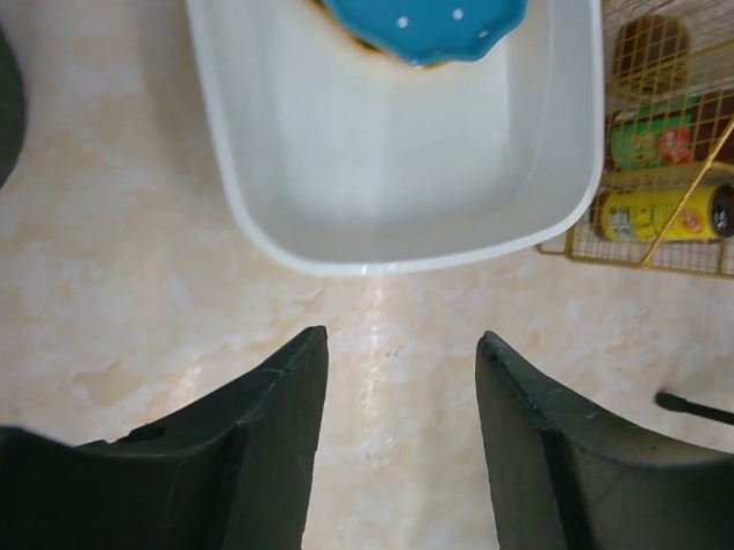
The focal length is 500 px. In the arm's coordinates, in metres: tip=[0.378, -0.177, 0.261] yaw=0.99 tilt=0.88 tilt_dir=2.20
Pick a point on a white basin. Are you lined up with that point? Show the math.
White basin: pixel (404, 168)
Going straight down, the gripper lands at: (270, 284)
Error right in the image ≈ 0.106 m
Error up in the image ≈ 0.090 m
Image right, in the arm's axes = (cos(yaw), sin(yaw)) = (cos(0.99), sin(0.99)) = (0.549, 0.836)
Image up, in the arm's axes = (-sin(yaw), cos(yaw)) = (-0.836, 0.549)
Move = error right · image right + error up · image up = 0.106 · (0.549, 0.836) + 0.090 · (-0.836, 0.549) = (-0.017, 0.138) m
Goal = tip + move = (0.378, -0.177) + (-0.017, 0.138) = (0.361, -0.039) m
Distance to move = √((-0.017)² + 0.138²) = 0.139 m
Lined up (within 0.02 m)? 0.139 ≥ 0.02, so no
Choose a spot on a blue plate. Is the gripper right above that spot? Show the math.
Blue plate: pixel (431, 31)
Going straight down, the gripper lands at: (270, 284)
Error right in the image ≈ 0.109 m
Error up in the image ≈ 0.183 m
Image right, in the arm's axes = (cos(yaw), sin(yaw)) = (cos(0.99), sin(0.99)) = (0.549, 0.836)
Image up, in the arm's axes = (-sin(yaw), cos(yaw)) = (-0.836, 0.549)
Move = error right · image right + error up · image up = 0.109 · (0.549, 0.836) + 0.183 · (-0.836, 0.549) = (-0.093, 0.192) m
Goal = tip + move = (0.378, -0.177) + (-0.093, 0.192) = (0.285, 0.015) m
Distance to move = √((-0.093)² + 0.192²) = 0.213 m
Lined up (within 0.02 m)? 0.213 ≥ 0.02, so no
